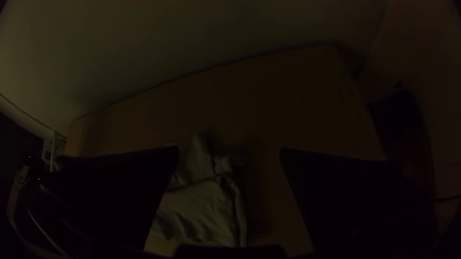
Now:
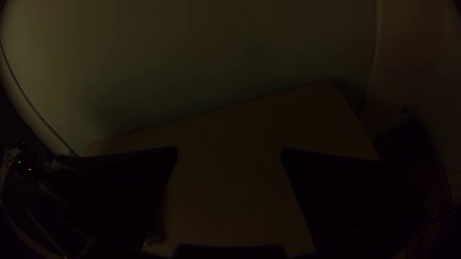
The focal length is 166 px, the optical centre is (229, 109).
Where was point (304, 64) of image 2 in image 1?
[304, 22]
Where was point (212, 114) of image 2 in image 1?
[193, 79]
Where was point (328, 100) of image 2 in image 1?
[331, 69]
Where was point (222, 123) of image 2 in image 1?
[204, 90]
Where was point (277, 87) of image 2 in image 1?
[270, 45]
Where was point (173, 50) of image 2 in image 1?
[139, 9]
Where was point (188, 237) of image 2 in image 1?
[179, 227]
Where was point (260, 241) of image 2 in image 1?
[253, 233]
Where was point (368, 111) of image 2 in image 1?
[365, 78]
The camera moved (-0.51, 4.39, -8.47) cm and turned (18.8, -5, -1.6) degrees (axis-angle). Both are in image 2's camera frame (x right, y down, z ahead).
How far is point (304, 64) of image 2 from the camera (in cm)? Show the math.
In image 1: (304, 22)
Lens distortion: too large to triangulate
Estimated depth: about 46.3 cm
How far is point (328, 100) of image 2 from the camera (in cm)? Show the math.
In image 1: (331, 69)
Lens distortion: too large to triangulate
Estimated depth: about 40.5 cm
